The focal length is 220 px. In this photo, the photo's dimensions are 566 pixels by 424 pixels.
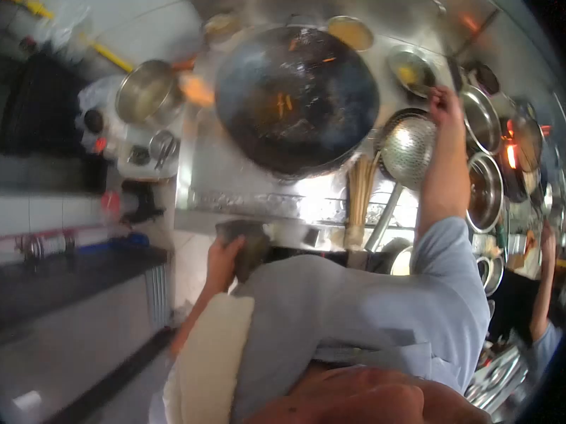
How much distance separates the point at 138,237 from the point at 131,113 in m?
0.859

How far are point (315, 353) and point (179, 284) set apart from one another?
142.3 centimetres

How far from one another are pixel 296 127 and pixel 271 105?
99mm

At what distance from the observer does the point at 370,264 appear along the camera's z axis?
3.134 ft

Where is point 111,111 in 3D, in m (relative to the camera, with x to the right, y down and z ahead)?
(-0.920, -0.547, 0.812)

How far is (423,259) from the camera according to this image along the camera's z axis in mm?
264

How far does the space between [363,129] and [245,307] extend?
0.506m

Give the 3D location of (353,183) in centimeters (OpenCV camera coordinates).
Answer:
(20.7, -7.9, 60.6)

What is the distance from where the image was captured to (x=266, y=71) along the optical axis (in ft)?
1.786

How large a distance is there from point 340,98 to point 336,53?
0.518 feet

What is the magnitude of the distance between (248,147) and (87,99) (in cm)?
104.5

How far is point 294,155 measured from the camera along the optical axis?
634 millimetres

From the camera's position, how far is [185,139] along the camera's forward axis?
0.688 metres

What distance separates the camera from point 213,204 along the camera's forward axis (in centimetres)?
70.4

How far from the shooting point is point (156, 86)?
24.35 inches

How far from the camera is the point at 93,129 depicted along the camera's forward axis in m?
0.776

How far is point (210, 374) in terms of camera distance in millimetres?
177

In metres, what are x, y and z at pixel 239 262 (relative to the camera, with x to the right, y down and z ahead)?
(-0.094, 0.111, 0.459)
